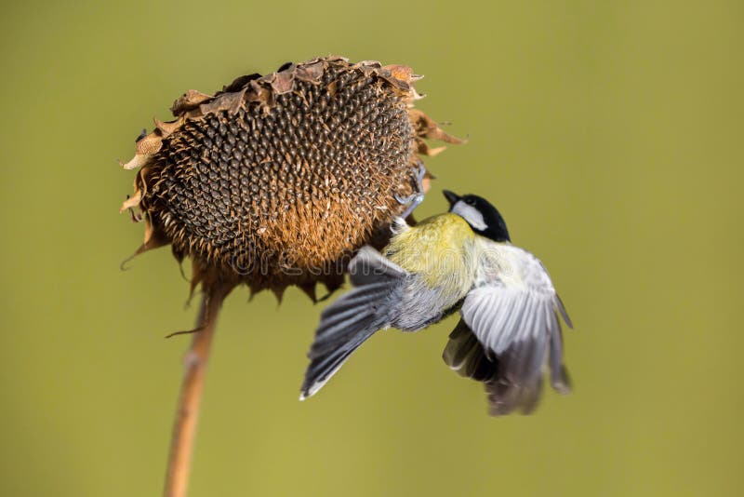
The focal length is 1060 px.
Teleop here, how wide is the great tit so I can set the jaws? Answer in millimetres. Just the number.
92
